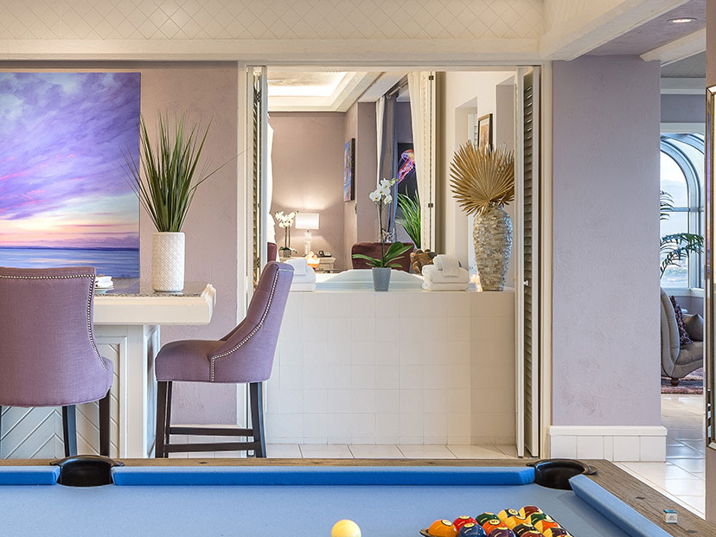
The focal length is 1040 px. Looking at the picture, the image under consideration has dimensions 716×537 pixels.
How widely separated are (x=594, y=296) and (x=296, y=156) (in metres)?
8.35

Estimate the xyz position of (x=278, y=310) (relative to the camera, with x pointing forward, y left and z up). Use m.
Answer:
(4.49, 0.35, -0.18)

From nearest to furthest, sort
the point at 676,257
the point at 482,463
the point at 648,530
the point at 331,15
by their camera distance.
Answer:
the point at 648,530, the point at 482,463, the point at 331,15, the point at 676,257

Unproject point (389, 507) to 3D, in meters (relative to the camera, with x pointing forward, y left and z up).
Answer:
(2.17, -0.06, -0.48)

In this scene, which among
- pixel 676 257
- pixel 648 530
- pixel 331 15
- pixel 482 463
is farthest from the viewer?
pixel 676 257

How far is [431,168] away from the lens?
9.80 m

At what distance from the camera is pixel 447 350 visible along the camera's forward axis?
20.8 feet

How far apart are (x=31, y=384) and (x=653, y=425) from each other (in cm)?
383

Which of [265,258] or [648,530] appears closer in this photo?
[648,530]

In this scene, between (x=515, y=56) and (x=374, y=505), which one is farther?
(x=515, y=56)

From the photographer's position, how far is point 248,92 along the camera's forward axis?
611cm

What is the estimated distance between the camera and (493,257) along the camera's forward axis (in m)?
6.50

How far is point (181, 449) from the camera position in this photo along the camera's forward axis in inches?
185

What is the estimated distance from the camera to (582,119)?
6056 mm

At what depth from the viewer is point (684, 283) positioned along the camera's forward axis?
13.5 metres

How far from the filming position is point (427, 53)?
19.4 feet

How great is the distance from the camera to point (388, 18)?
19.4ft

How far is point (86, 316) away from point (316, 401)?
265 centimetres

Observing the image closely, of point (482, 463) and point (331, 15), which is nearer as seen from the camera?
point (482, 463)

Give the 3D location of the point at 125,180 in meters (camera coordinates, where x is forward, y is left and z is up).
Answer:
(6.05, 1.38, 0.52)

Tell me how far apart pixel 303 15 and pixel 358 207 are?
7.29 meters

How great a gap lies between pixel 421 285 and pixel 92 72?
237cm

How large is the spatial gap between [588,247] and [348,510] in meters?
4.21
